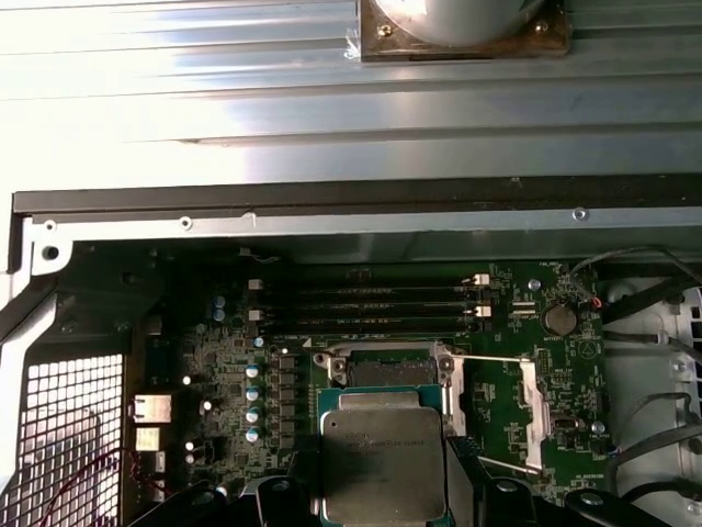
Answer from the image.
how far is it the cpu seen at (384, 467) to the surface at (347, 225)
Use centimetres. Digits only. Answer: 8.3
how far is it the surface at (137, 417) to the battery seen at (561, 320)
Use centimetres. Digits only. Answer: 27.6
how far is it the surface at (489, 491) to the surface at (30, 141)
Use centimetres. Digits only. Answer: 40.0
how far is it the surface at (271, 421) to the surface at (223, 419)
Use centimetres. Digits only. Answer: 3.3
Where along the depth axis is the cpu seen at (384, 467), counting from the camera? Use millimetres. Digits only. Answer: 146
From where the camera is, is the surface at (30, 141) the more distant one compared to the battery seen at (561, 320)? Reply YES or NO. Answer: YES
